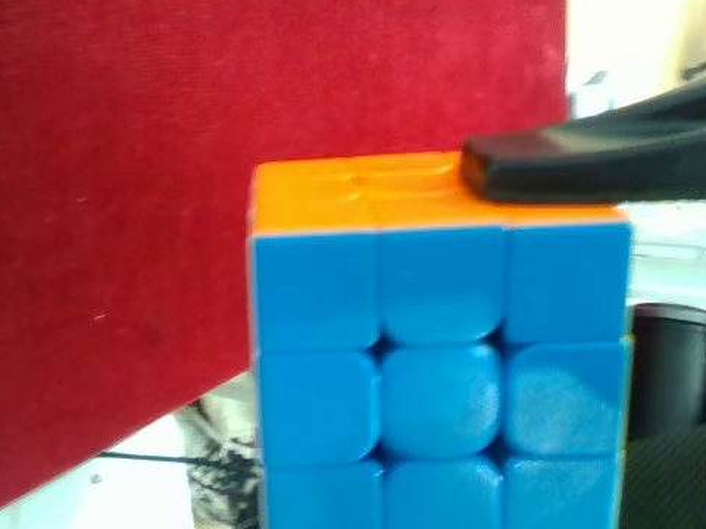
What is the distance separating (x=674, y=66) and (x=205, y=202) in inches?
139.55

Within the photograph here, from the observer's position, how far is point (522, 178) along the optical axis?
0.146 metres

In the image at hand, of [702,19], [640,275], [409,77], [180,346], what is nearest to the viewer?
[180,346]

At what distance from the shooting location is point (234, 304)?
1.633 feet

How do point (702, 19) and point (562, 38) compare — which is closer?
point (562, 38)

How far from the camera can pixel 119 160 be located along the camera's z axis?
0.418 m

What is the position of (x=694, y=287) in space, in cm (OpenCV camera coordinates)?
(48.6, 3.2, 130.9)

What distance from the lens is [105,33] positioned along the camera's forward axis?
40.3 cm

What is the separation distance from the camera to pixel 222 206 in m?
0.482

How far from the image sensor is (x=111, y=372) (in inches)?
16.71

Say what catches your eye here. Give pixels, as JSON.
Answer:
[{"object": "cube", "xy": [437, 396]}]

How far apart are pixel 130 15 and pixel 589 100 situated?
119.5cm

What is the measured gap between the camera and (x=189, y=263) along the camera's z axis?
46.3cm

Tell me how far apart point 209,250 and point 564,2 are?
538 mm

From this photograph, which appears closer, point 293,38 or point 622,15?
point 293,38

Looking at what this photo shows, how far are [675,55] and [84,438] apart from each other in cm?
365.5

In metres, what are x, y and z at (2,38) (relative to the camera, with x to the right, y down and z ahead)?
(-0.142, -0.092, 0.360)

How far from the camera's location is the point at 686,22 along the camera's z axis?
12.261 ft
